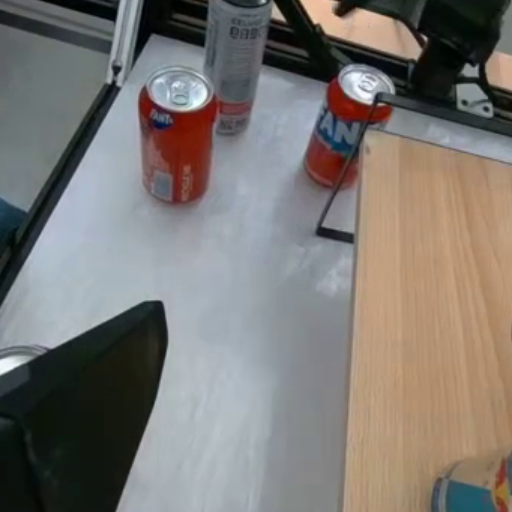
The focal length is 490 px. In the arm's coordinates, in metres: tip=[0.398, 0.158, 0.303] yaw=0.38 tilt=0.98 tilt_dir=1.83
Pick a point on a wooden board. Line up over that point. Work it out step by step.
Wooden board: pixel (481, 231)
Spot straight below the gripper: (237, 508)
Error right in the image: about 0.152 m
Error up in the image: about 0.161 m
Image right, in the arm's axes = (cos(yaw), sin(yaw)) = (cos(0.38), sin(0.38)) = (0.929, 0.371)
Image up, in the arm's axes = (-sin(yaw), cos(yaw)) = (-0.371, 0.929)
Move = error right * image right + error up * image up = 0.152 * (0.929, 0.371) + 0.161 * (-0.371, 0.929) = (0.081, 0.206) m
Goal = tip + move = (0.398, 0.158) + (0.081, 0.206) = (0.479, 0.364) m
Length of the move = sqrt(0.081^2 + 0.206^2) = 0.221 m
Lined up before the move (within 0.02 m)? 0.221 >= 0.02, so no
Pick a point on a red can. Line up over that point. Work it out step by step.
Red can: pixel (177, 104)
Spot straight below the gripper: (237, 508)
Error right in the image: about -0.075 m
Error up in the image: about 0.263 m
Image right, in the arm's axes = (cos(yaw), sin(yaw)) = (cos(0.38), sin(0.38)) = (0.929, 0.371)
Image up, in the arm's axes = (-sin(yaw), cos(yaw)) = (-0.371, 0.929)
Move = error right * image right + error up * image up = -0.075 * (0.929, 0.371) + 0.263 * (-0.371, 0.929) = (-0.167, 0.217) m
Goal = tip + move = (0.398, 0.158) + (-0.167, 0.217) = (0.231, 0.375) m
Length of the move = sqrt((-0.167)^2 + 0.217^2) = 0.274 m
Lined up before the move (within 0.02 m)? 0.274 >= 0.02, so no
